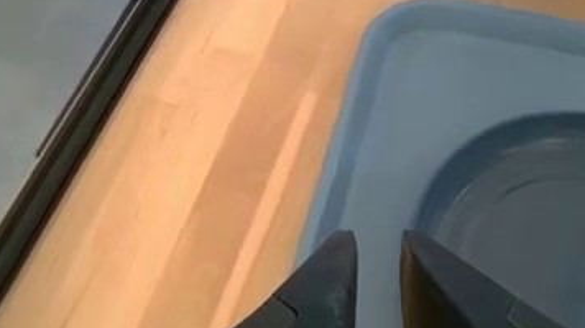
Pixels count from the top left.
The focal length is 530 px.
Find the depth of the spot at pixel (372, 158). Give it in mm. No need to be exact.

418 mm

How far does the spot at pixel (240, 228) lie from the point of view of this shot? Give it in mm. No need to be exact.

401 mm

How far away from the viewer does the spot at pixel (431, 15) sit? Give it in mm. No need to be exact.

471 mm

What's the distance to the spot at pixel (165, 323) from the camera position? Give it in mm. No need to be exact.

371 mm

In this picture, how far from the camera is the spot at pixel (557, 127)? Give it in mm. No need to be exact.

394 mm

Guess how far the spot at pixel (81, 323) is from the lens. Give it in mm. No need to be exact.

376 mm

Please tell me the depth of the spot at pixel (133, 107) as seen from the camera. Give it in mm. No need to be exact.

462 mm

